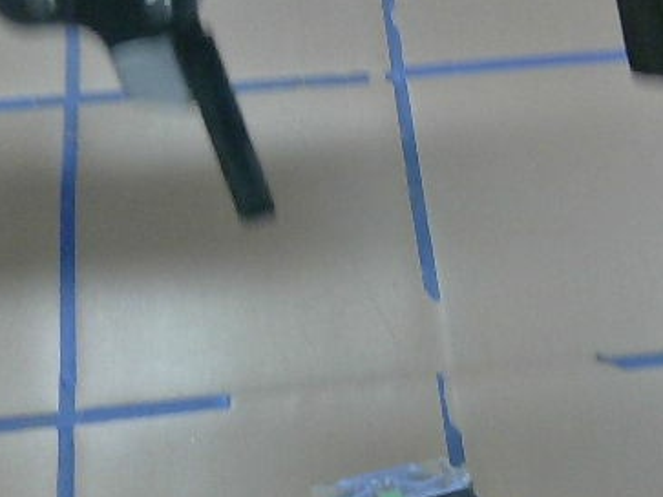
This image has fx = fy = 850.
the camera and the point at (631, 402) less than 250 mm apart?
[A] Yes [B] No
[B]
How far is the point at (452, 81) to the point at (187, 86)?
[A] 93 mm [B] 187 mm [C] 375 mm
[C]
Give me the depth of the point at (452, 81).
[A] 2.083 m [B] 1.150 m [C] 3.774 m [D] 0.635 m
[D]
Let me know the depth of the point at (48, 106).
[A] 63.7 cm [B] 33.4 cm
[A]
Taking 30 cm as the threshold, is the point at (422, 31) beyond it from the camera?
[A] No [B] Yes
[B]
